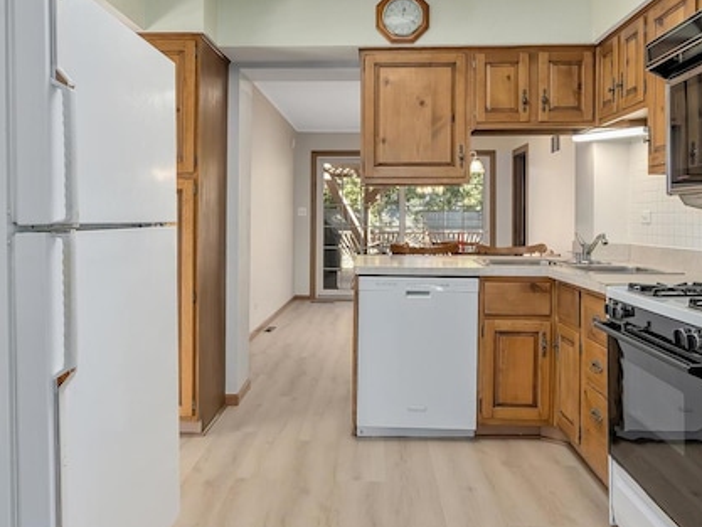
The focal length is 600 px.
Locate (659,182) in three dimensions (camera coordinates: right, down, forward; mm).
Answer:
(1581, -419, 3062)

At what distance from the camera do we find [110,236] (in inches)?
61.8

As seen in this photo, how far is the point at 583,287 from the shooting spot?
2650mm

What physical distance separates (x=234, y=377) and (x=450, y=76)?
87.7 inches

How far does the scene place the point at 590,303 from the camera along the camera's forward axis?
2.61 metres

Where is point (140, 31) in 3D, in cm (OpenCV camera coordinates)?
(-113, -125, 314)

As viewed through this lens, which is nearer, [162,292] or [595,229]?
[162,292]

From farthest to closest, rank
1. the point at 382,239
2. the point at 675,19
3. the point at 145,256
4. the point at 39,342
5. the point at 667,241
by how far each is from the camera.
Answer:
the point at 382,239
the point at 667,241
the point at 675,19
the point at 145,256
the point at 39,342

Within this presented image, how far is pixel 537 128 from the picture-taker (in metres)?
3.46

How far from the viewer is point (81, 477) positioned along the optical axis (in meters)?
1.44

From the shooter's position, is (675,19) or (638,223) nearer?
(675,19)

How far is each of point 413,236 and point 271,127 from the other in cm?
268

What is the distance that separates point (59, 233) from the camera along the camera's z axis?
4.40ft

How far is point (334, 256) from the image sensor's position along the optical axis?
8.58 m

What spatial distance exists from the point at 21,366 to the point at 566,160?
14.4ft

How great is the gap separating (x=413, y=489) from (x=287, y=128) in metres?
5.94

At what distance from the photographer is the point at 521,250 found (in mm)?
4405

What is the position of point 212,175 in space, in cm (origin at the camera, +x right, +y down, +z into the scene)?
(-79, -51, 340)

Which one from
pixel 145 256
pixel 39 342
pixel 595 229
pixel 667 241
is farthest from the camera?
pixel 595 229

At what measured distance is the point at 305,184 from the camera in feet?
27.9

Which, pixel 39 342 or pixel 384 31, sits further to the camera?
pixel 384 31

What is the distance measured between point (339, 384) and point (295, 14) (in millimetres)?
2442

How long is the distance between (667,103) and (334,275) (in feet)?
21.3
